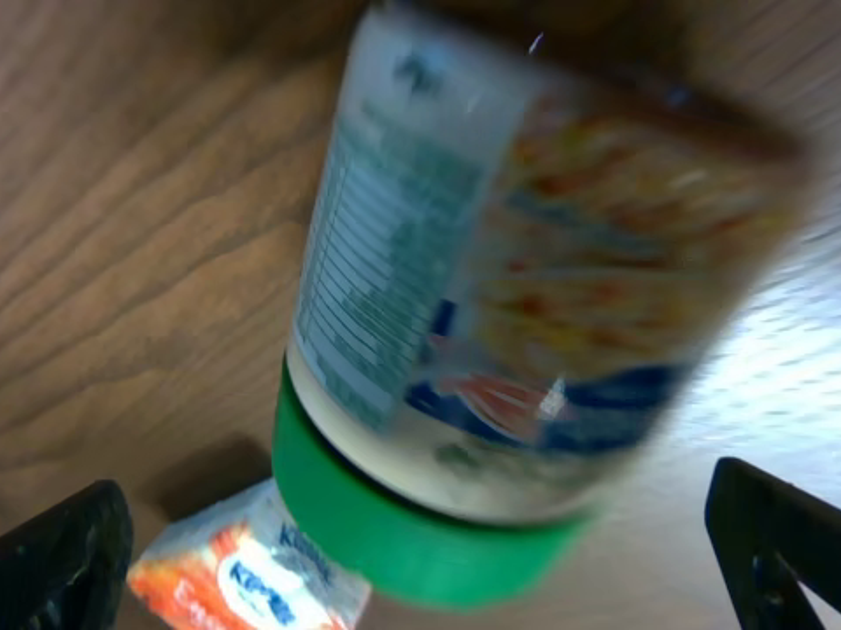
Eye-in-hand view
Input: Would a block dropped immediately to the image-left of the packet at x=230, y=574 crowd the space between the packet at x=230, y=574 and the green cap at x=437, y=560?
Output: no
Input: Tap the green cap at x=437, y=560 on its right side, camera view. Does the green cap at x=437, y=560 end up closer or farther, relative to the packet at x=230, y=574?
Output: closer
